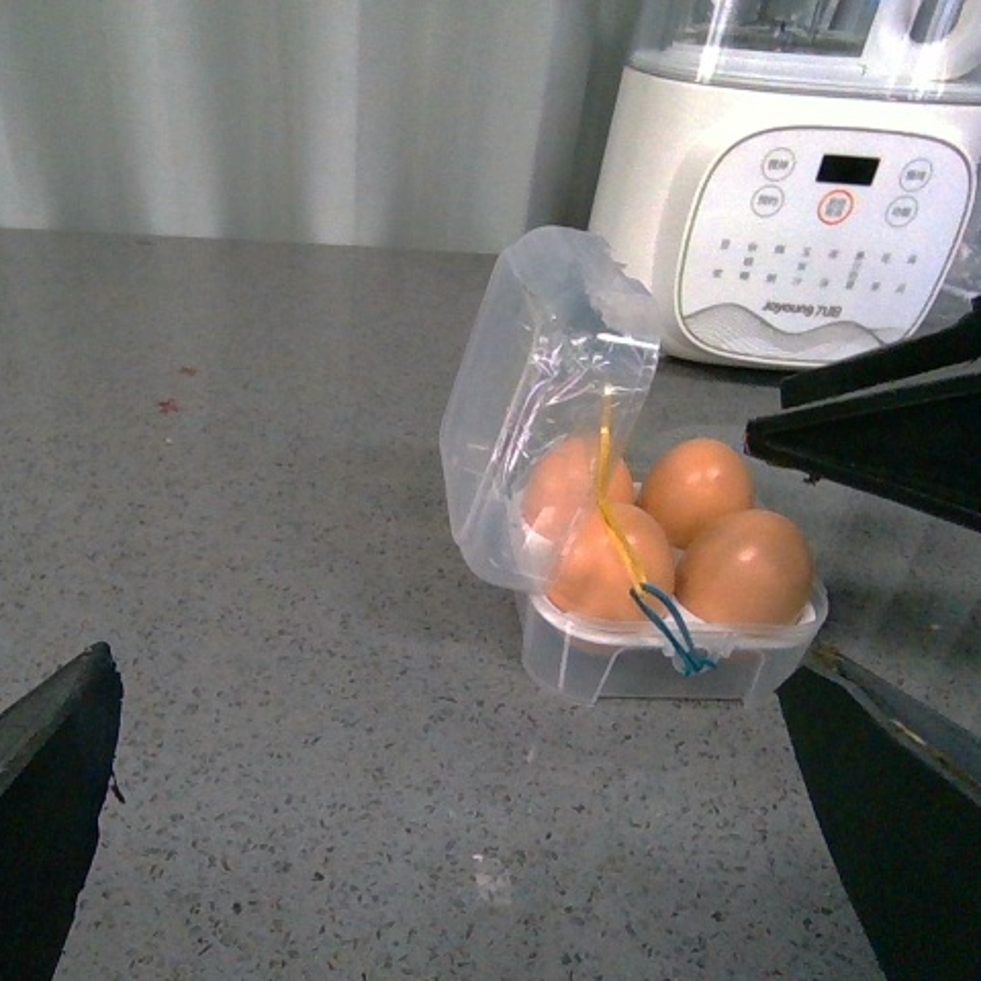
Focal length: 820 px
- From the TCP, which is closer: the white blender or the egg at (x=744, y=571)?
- the egg
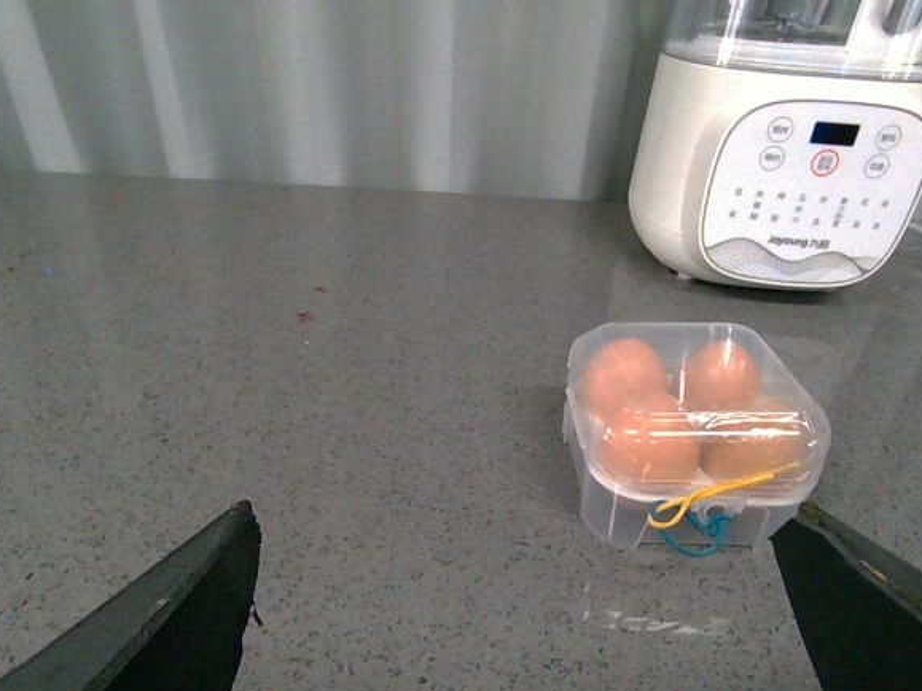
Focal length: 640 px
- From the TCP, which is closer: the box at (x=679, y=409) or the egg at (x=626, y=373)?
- the box
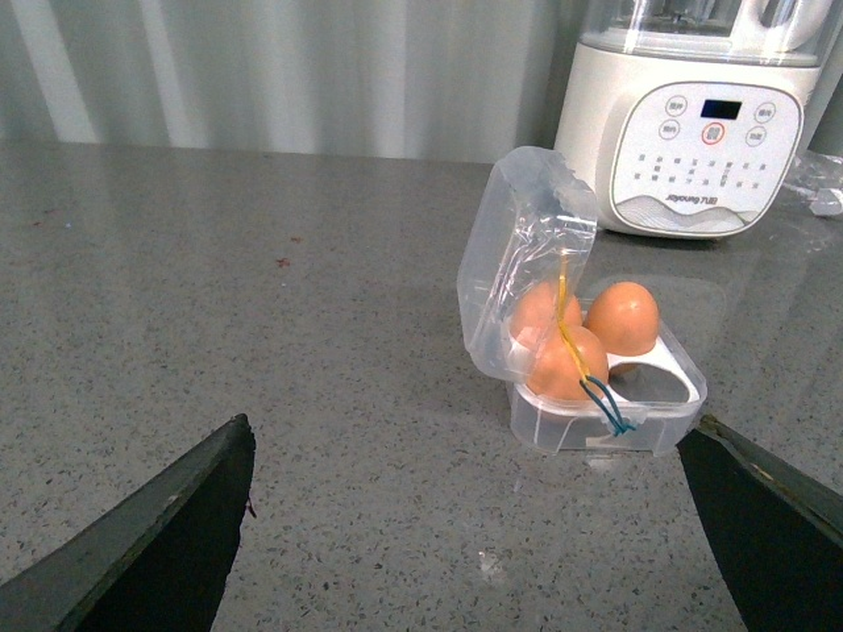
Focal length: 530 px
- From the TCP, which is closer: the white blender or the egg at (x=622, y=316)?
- the egg
